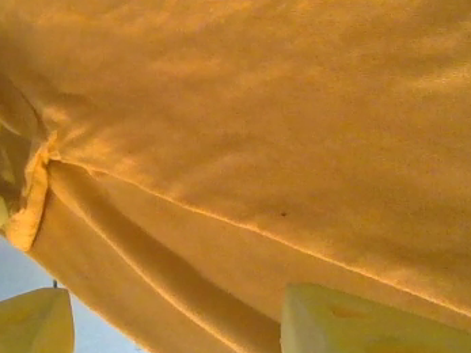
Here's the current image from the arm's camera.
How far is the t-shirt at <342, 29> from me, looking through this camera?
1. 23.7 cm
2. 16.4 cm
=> 2. 16.4 cm
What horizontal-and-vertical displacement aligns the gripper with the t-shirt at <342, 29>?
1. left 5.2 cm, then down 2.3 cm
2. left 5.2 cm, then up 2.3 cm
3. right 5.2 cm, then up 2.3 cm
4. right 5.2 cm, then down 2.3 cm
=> 3. right 5.2 cm, then up 2.3 cm
